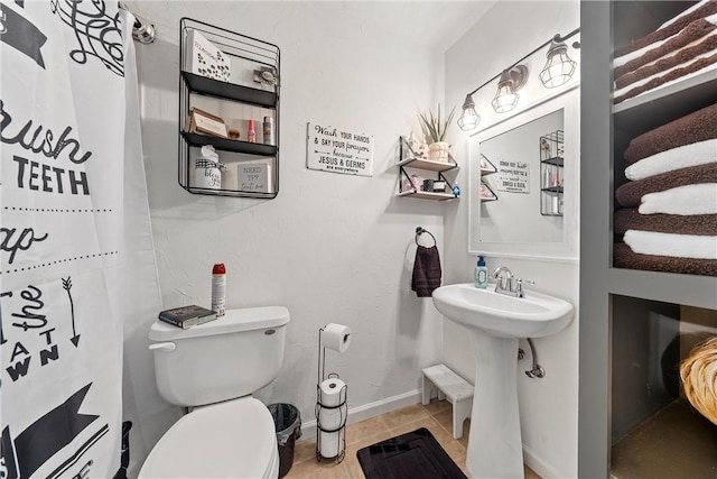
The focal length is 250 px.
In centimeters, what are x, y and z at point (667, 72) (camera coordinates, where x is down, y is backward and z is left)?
(-29, -43, -53)

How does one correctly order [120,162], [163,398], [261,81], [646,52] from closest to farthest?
[646,52]
[120,162]
[163,398]
[261,81]

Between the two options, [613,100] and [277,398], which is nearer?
[613,100]

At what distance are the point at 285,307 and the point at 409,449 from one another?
94 cm

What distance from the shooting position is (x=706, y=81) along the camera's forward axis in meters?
0.38

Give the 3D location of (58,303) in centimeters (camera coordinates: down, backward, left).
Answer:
(14, -57, 68)

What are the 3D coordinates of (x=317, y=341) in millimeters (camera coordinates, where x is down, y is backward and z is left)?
(546, -1349, 219)

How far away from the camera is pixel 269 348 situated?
3.47 ft

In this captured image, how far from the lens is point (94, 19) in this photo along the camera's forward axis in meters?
0.71

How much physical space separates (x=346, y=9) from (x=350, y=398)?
2.17 metres

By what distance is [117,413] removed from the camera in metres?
0.71

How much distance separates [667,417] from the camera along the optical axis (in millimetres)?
552

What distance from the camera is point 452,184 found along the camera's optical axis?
1618 millimetres

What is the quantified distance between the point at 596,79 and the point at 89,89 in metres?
1.21

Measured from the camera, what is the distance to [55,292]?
566mm

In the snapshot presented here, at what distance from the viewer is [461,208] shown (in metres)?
1.55

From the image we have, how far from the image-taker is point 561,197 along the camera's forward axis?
1.07 m

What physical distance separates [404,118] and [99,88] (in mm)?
1380

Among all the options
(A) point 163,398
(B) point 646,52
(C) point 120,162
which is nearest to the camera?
(B) point 646,52

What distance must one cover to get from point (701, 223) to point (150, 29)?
171 centimetres

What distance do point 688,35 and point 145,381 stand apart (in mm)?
1763

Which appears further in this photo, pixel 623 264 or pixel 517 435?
pixel 517 435
